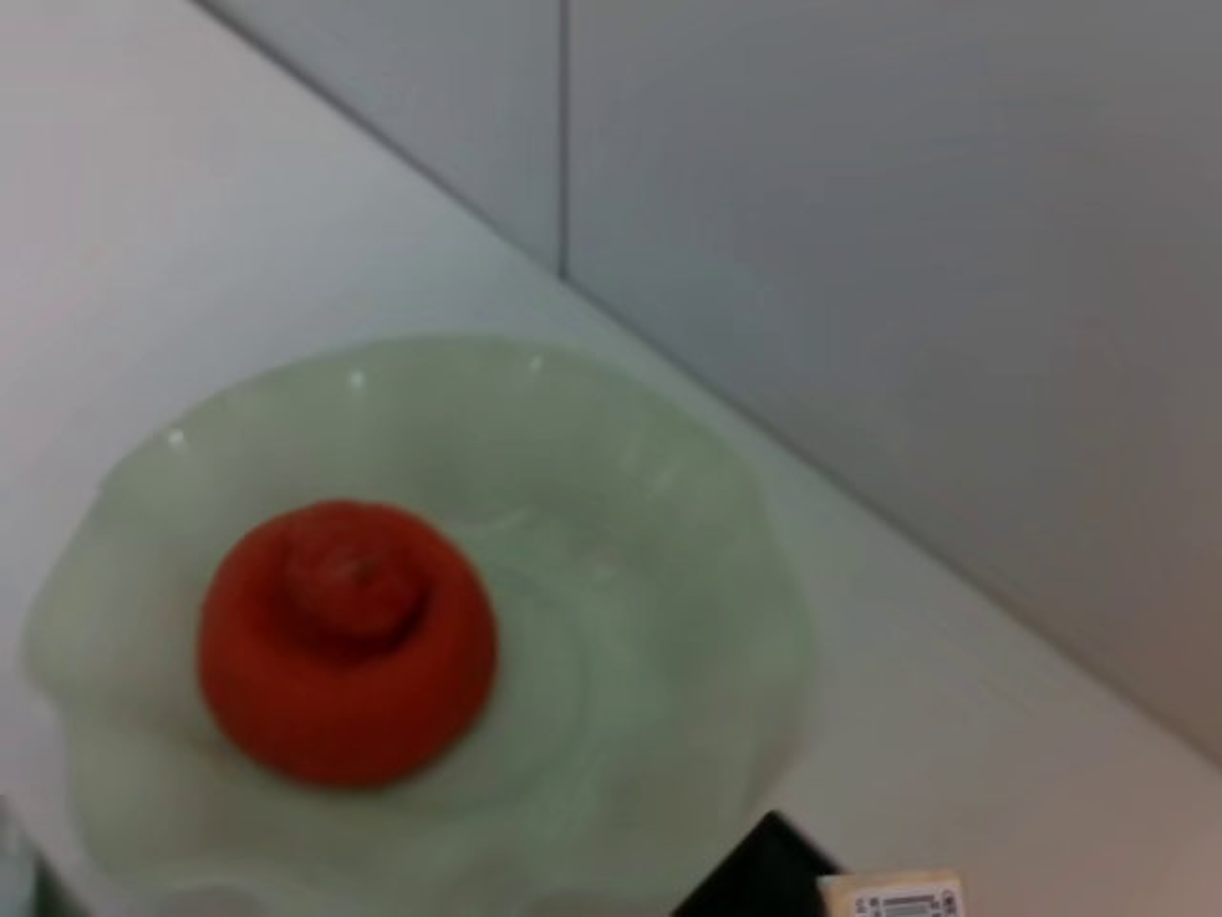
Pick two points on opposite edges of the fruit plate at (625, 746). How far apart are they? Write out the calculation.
Actual size ≈ 23.9 cm
Edge pixels: (27, 626), (810, 626)
Size in pixels = 810 - 27 = 783 px
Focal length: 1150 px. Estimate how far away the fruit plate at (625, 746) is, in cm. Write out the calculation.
Depth = focal length * actual size / size in pixels = 1150 * 23.9 / 783 = 35.1 cm
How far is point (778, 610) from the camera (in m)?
0.395
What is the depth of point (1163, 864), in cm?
34.6
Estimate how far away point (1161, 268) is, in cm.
28.7
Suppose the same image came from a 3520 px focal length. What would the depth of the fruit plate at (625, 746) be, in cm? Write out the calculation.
Depth = focal length * actual size / size in pixels = 3520 * 23.9 / 783 = 107.4 cm
